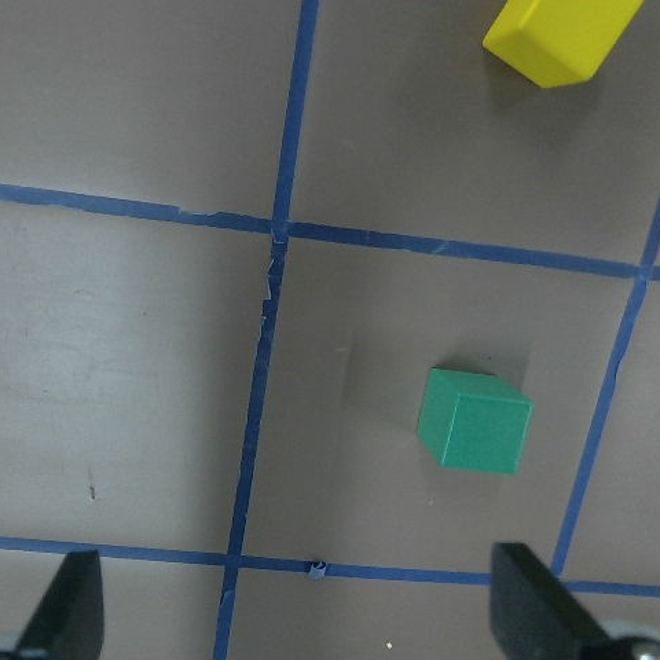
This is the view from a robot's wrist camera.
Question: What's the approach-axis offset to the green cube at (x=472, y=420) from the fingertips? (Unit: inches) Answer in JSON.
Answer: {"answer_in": 8.8}

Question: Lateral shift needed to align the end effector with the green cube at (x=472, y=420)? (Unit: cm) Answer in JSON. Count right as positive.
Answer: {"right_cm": 12.5}

